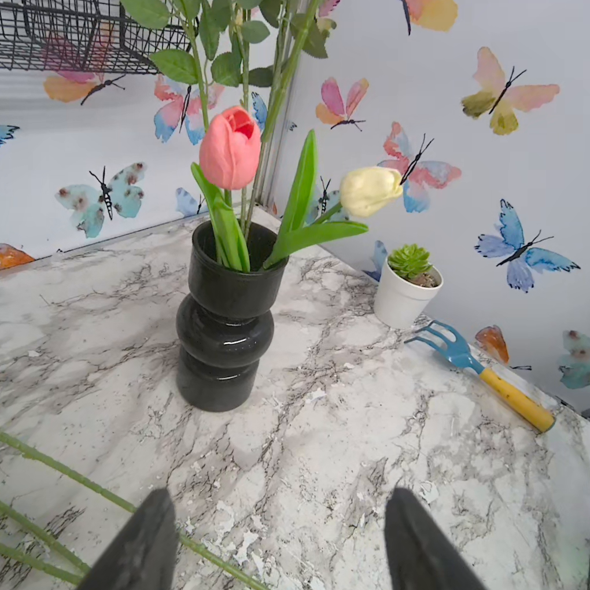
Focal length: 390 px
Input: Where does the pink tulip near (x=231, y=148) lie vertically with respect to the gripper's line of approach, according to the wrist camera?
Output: up 5.4 centimetres
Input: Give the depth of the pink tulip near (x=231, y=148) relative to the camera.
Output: 20.8 centimetres
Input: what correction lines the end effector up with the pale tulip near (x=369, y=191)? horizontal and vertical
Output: right 6.5 centimetres, up 2.1 centimetres
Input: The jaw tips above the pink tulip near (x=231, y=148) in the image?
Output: no
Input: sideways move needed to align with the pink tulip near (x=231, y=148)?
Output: left 2.3 centimetres
